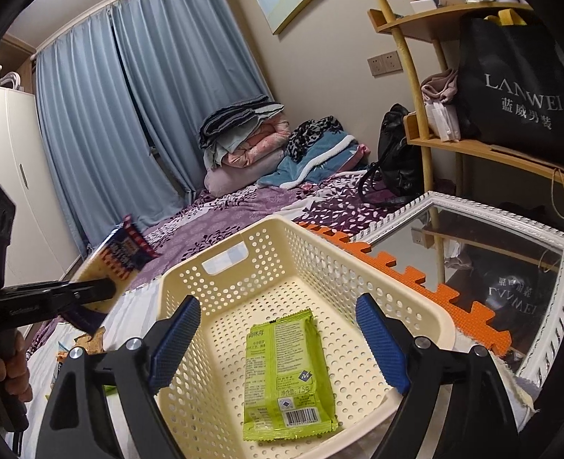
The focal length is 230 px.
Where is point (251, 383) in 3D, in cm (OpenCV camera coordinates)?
(-2.7, 13.8, 16.9)

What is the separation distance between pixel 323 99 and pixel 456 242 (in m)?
1.157

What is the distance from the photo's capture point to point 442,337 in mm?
90

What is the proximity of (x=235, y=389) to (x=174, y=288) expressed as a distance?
159 mm

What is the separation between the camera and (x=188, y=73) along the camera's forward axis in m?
1.332

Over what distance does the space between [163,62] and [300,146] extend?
1269mm

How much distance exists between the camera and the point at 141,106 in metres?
1.168

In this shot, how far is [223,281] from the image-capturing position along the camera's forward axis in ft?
1.045

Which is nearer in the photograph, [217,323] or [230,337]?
[230,337]

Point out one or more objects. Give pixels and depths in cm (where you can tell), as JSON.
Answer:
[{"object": "basket", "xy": [407, 309], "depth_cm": 13.2}, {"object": "biscuit pack", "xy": [120, 250], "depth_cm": 16.6}, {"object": "white-framed mirror", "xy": [481, 258]}]

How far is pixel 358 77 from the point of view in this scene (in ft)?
2.741

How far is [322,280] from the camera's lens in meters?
0.251

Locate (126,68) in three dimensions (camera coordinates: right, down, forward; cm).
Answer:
(-109.0, -115.0, 100.9)

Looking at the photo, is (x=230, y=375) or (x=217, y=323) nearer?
(x=230, y=375)

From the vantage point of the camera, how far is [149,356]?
62 millimetres

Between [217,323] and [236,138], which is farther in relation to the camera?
[236,138]

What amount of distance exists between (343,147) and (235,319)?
1.034 metres

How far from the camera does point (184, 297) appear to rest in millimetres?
295
